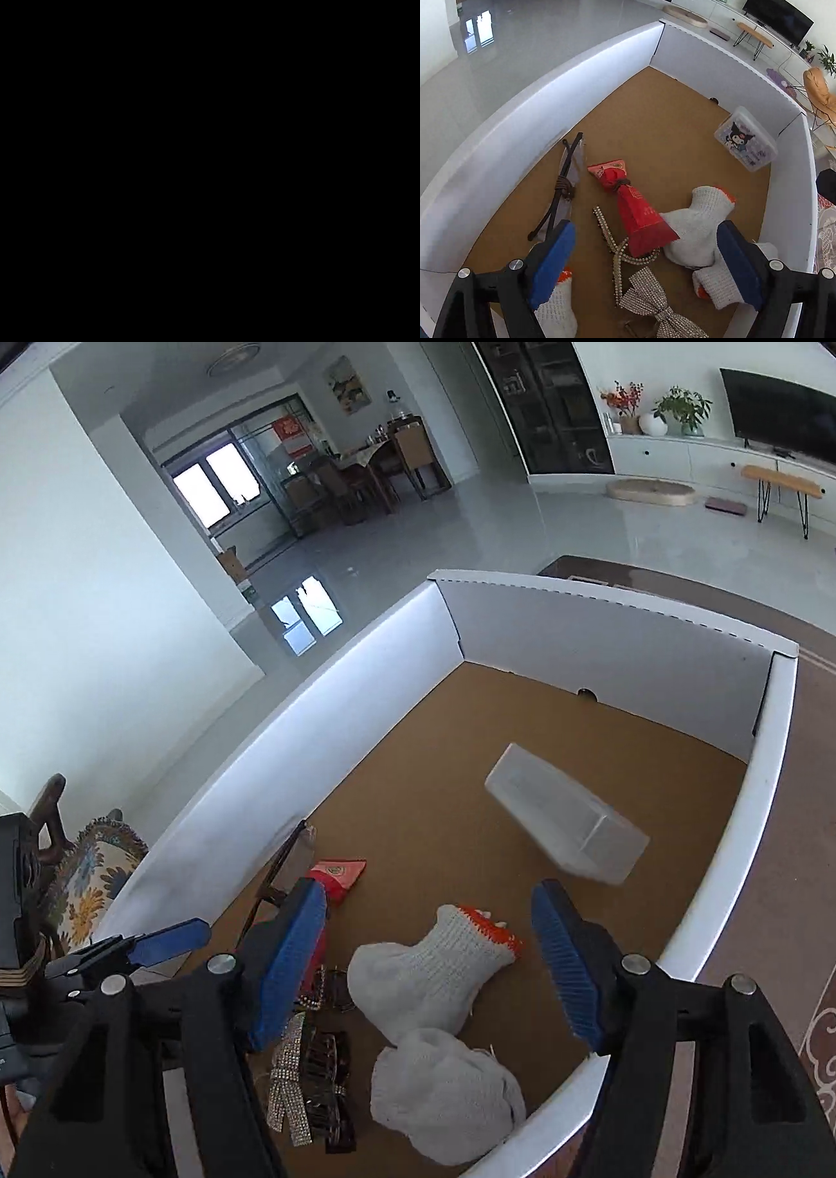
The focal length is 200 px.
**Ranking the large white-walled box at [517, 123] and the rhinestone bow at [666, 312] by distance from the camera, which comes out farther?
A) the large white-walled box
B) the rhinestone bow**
A)

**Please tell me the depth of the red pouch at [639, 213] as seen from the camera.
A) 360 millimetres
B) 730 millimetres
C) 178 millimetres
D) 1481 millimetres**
C)

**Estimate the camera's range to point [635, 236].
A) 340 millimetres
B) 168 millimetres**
B)

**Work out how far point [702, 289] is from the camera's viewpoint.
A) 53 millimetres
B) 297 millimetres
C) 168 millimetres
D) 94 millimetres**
C)

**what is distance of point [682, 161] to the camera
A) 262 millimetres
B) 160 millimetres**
A)

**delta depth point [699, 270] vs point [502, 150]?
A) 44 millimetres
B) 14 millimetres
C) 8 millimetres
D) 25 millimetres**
D)

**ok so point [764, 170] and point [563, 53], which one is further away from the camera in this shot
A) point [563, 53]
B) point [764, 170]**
A)

